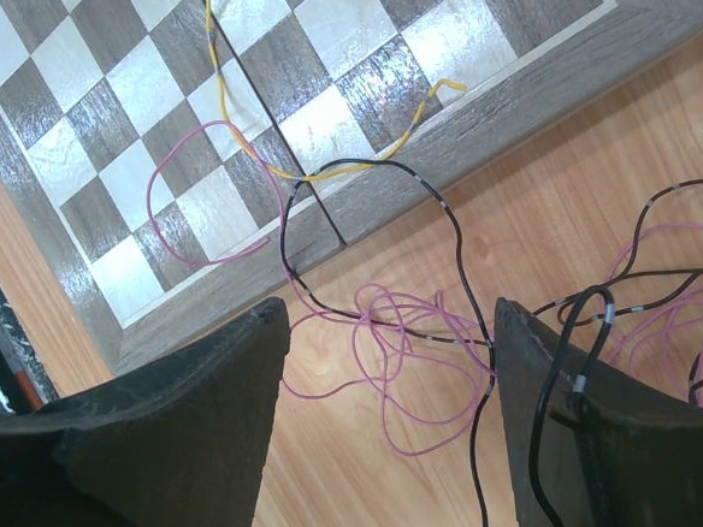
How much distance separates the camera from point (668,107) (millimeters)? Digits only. 170
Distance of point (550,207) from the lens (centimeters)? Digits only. 19.2
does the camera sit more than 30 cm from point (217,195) No.
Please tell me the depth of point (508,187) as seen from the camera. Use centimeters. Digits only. 19.7
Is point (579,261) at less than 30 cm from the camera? Yes.
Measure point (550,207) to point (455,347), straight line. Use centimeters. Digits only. 7.1
